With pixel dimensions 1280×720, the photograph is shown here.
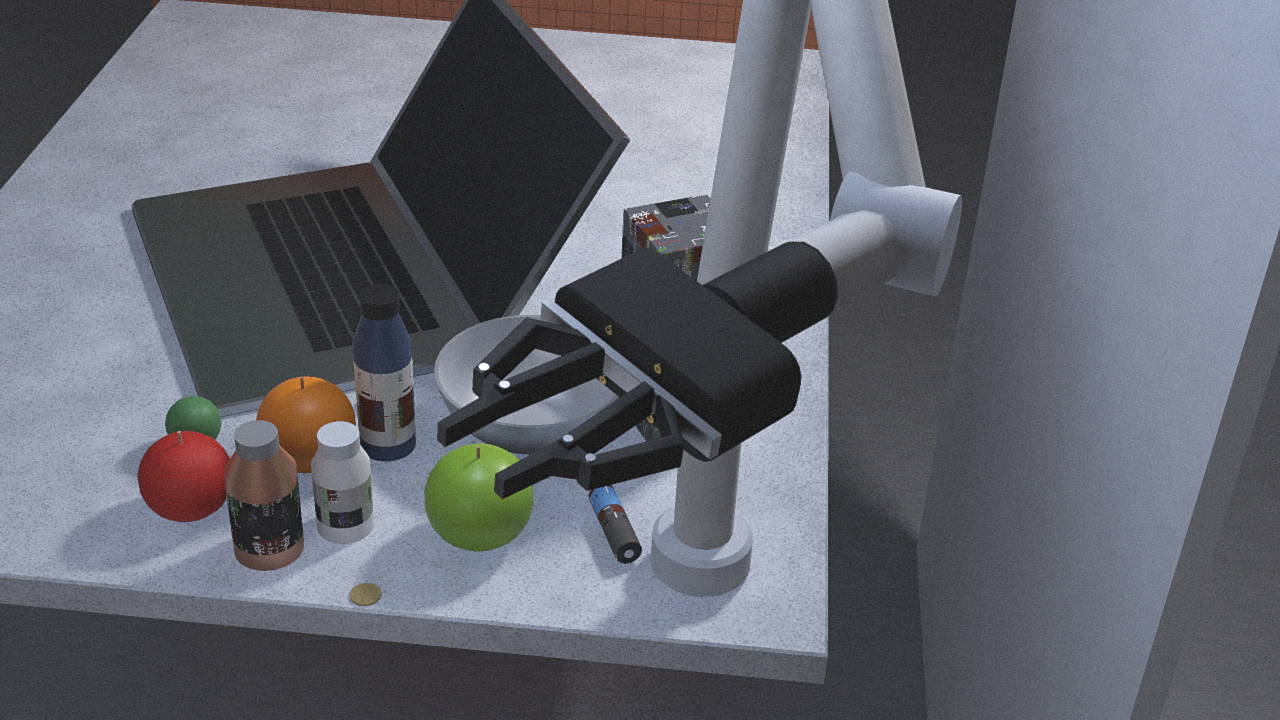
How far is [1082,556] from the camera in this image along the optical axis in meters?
1.334

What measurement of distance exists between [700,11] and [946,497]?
70.5 cm

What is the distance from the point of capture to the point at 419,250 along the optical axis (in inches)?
60.73

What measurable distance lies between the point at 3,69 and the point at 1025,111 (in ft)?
8.411

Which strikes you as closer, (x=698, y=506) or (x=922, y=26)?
(x=698, y=506)

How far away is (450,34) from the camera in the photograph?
5.329 ft

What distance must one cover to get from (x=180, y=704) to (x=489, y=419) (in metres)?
1.520

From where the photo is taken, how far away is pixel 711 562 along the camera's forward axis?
3.850ft

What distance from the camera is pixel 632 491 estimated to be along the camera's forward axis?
1.287 m

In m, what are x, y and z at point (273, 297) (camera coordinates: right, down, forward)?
(-0.325, -0.055, 1.468)

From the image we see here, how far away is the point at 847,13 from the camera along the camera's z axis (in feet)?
3.020

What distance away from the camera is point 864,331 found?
113.85 inches

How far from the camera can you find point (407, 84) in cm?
185.3

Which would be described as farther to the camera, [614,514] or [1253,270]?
[614,514]

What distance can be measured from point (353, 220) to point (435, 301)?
0.163 metres

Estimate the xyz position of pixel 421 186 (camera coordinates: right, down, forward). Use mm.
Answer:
(-209, -166, 1582)

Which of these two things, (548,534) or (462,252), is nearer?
(548,534)
